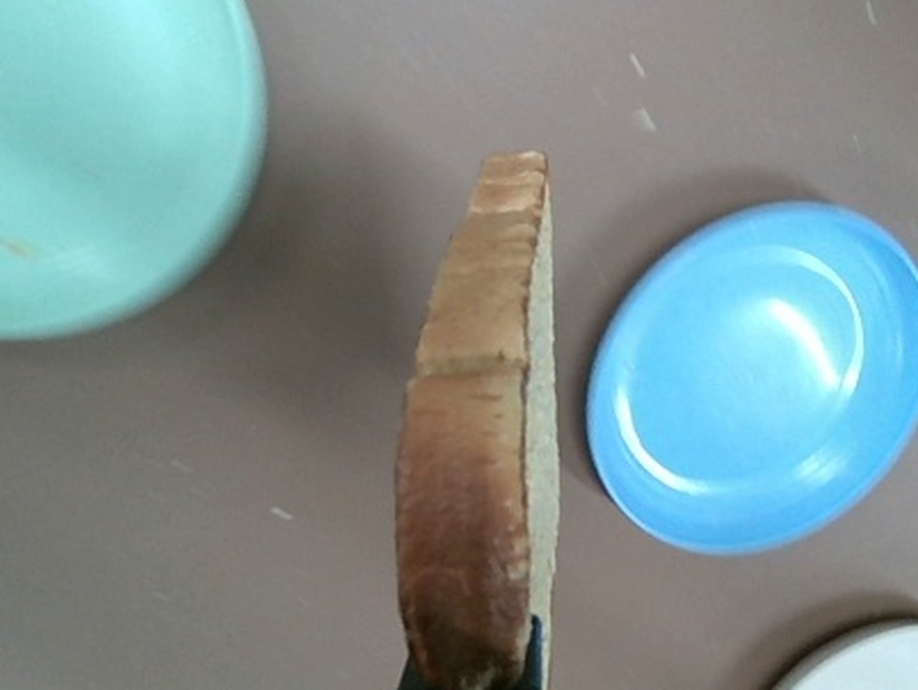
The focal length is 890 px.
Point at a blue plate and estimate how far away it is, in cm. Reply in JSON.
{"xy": [761, 378], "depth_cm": 48.3}
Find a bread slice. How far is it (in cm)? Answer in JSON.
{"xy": [476, 480], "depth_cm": 11.5}
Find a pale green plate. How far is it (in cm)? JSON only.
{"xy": [30, 94], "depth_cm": 33.9}
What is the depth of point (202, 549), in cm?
44.3
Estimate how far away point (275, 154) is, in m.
0.38
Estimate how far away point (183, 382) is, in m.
0.41
